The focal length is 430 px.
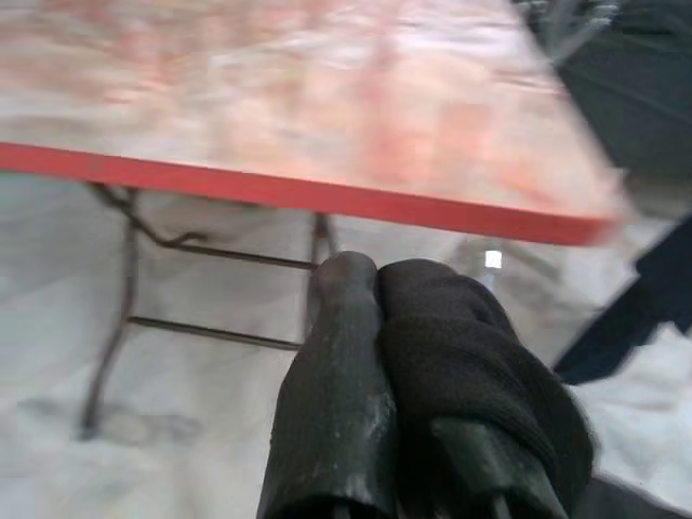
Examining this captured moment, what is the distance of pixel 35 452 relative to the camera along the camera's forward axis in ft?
2.78

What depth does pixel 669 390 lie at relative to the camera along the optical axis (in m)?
0.95

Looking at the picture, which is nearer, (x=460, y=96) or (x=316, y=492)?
(x=316, y=492)

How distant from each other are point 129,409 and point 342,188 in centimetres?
90.9

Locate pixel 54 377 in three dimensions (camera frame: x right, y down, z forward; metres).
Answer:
(-0.656, 0.260, 0.964)

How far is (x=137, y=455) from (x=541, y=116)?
911mm

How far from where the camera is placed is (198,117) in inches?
9.85

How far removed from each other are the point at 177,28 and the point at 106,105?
0.17 meters

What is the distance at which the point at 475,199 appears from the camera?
0.639 ft

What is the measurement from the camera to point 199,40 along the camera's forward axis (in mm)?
358

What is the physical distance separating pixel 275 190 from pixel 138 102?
0.13 meters

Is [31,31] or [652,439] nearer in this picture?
[31,31]

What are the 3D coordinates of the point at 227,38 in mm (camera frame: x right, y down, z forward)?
(-101, -187, 362)

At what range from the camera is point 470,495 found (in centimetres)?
6.7

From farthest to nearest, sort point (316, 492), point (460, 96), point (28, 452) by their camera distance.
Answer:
point (28, 452), point (460, 96), point (316, 492)

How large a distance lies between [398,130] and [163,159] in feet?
0.41

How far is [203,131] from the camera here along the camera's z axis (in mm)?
237

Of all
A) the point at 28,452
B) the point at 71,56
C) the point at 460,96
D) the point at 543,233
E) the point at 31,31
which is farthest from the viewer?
the point at 28,452

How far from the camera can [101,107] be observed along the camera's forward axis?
25.7 centimetres

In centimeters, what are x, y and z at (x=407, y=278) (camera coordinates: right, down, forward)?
(1.3, 0.4, 9.9)

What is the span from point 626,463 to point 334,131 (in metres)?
0.94

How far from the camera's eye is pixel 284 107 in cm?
26.2

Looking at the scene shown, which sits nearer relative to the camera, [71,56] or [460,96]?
[460,96]
